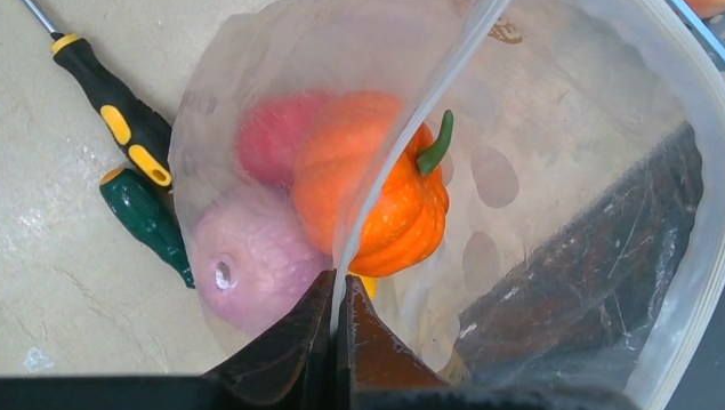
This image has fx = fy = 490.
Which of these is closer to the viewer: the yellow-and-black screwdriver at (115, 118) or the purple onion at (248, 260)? It looks like the purple onion is nearer.
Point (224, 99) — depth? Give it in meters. Looks like 0.286 m.
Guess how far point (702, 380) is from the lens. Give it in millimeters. Estimated at 487 mm.
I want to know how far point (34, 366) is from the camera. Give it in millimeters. It's roughly 311 mm from the lens.
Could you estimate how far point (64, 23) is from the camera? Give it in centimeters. Its depth is about 27.8 cm.
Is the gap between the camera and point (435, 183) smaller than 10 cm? No
